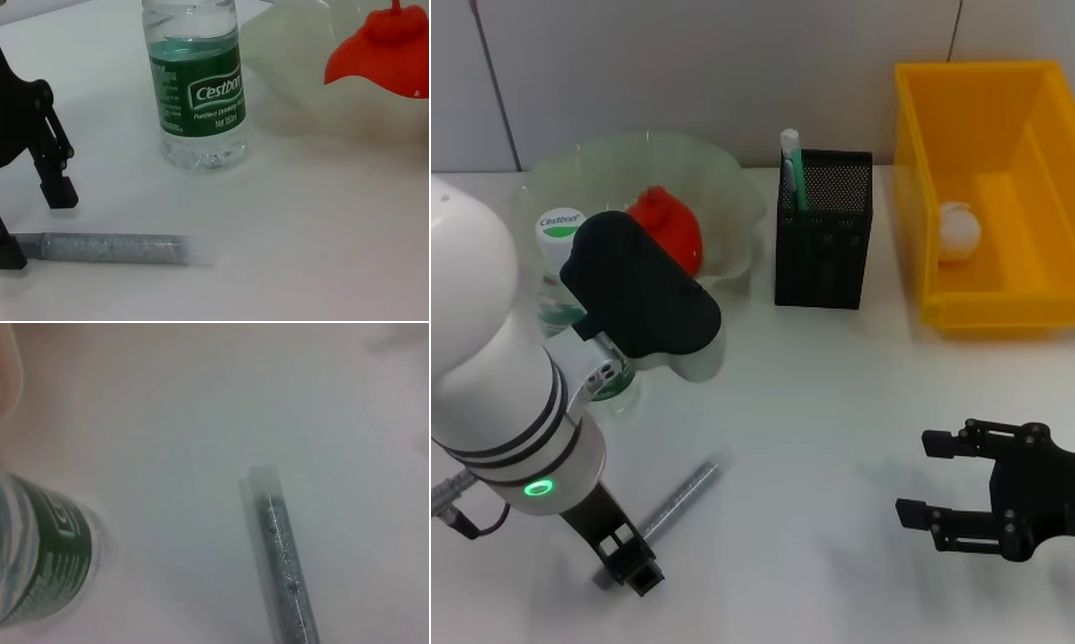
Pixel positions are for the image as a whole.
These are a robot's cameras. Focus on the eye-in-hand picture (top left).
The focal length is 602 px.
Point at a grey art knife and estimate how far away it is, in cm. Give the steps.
Location: (110, 249)
Opposite edges: (113, 262), (114, 234)
Apparent size = √((114 − 113)² + (262 − 234)²) = 28 px
Real size ≈ 1.6 cm
Distance from the camera = focal length × real size ÷ apparent size = 602 × 1.6 ÷ 28 = 34.4 cm
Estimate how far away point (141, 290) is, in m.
0.318
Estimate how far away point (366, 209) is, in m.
0.349
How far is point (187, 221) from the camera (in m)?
0.366
